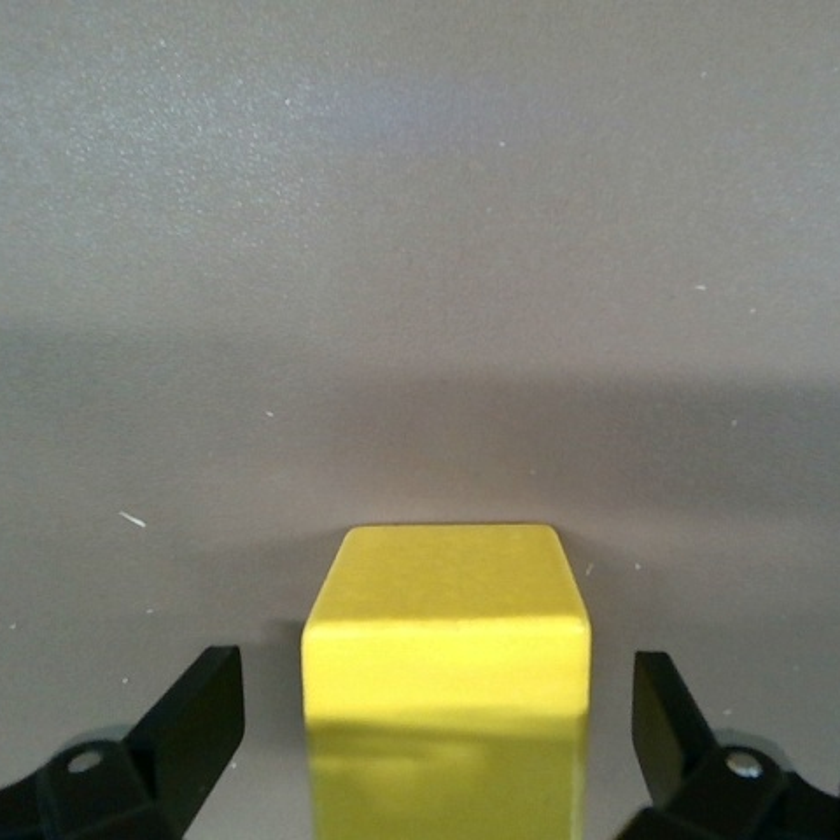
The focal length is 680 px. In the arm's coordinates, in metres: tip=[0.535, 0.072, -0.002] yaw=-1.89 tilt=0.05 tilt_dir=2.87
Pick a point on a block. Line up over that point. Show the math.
Block: pixel (447, 674)
Going straight down, the gripper lands at: (444, 669)
Offset right in the picture ~ 0.004 m
Offset up in the picture ~ 0.024 m
Picture right, in the arm's axes = (cos(yaw), sin(yaw)) = (cos(-1.89), sin(-1.89)) = (-0.314, -0.949)
Picture up, in the arm's axes = (-sin(yaw), cos(yaw)) = (0.949, -0.314)
Move = offset right * picture right + offset up * picture up = 0.004 * (-0.314, -0.949) + 0.024 * (0.949, -0.314) = (0.022, -0.011) m
Goal = tip + move = (0.535, 0.072) + (0.022, -0.011) = (0.557, 0.061) m
Length of the move = sqrt(0.022**2 + (-0.011)**2) = 0.025 m
Already lined up (within 0.02 m)? 0.025 >= 0.02, so no
